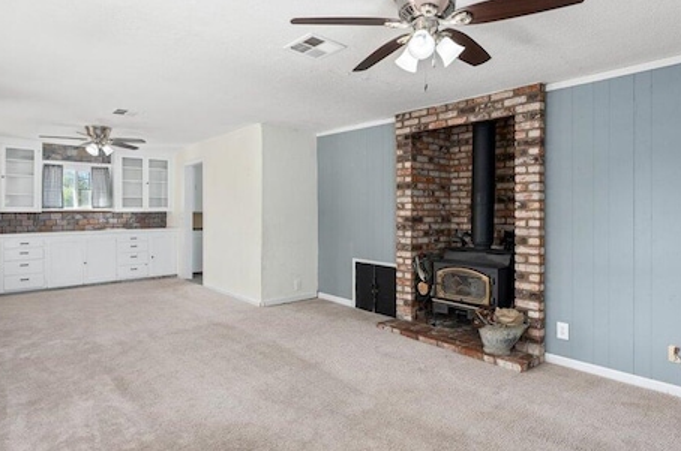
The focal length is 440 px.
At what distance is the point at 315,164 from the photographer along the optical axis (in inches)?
245

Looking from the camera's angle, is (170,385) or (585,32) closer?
(585,32)

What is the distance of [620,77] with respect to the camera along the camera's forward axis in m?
3.41

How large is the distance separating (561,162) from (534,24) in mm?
1515

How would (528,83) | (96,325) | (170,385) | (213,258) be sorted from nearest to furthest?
(170,385) → (528,83) → (96,325) → (213,258)

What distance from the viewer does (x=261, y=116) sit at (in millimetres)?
5088

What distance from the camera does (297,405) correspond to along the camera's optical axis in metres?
2.93

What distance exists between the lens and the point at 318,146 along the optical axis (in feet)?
20.4

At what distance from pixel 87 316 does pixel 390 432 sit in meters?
4.16

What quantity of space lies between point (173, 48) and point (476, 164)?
3001mm

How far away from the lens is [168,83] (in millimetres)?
3732

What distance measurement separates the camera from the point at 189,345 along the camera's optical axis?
414 cm

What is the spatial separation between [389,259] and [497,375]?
2.06 meters

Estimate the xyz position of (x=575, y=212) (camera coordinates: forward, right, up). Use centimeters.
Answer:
(370, 192, 11)

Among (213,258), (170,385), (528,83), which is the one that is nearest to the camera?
(170,385)

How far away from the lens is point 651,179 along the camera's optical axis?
3.29m

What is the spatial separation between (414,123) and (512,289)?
1985 millimetres

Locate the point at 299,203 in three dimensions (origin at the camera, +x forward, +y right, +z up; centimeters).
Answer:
(605, -57, 31)

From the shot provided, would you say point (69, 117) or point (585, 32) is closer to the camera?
point (585, 32)

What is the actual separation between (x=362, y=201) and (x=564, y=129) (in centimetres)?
250

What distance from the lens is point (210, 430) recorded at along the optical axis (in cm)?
258

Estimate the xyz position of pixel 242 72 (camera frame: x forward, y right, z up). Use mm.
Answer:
(3430, -770, 1195)
